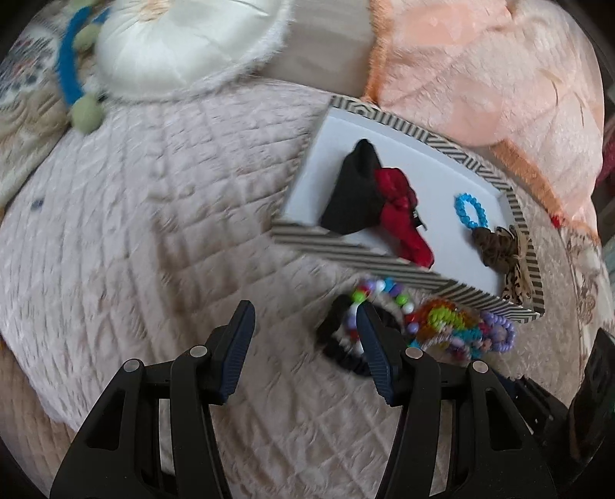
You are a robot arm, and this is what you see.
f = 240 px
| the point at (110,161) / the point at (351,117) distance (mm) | 324 |
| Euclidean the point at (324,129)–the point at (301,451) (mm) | 333 |
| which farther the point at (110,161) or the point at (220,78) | point at (220,78) |
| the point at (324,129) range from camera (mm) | 276 |
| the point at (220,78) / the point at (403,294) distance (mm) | 365 |
